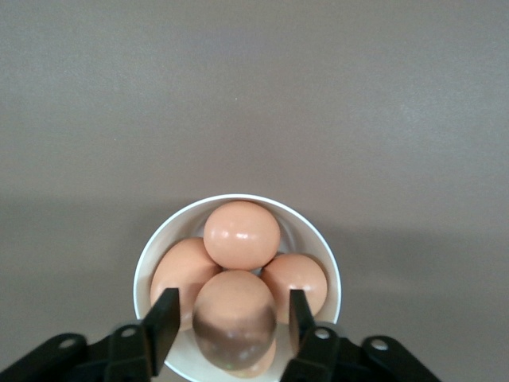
The egg at pixel (x=241, y=231) is approximately 4.3 cm in width.
Of the two, the egg at pixel (x=241, y=231) and the bowl at pixel (x=301, y=238), the one nearest the camera is the egg.
